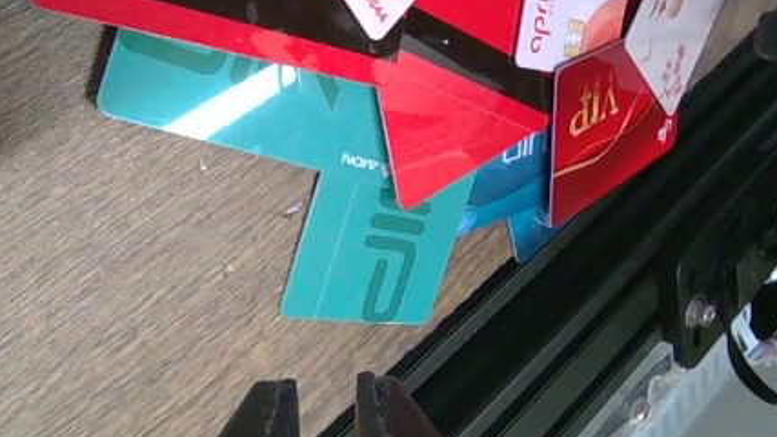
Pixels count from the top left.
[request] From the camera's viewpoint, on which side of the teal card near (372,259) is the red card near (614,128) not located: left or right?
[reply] Left
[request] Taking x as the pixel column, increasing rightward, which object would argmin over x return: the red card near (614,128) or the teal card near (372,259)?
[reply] The teal card
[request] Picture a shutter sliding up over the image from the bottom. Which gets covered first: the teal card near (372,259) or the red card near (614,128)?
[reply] The teal card
